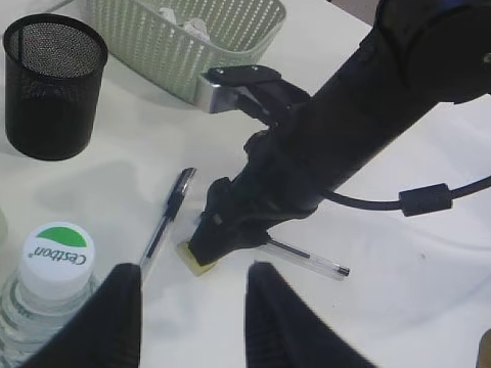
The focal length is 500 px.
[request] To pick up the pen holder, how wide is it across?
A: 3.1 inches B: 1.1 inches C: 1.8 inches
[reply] A
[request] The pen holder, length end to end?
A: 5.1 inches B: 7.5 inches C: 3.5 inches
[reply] A
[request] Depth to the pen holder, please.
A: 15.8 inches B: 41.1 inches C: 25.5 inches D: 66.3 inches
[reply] A
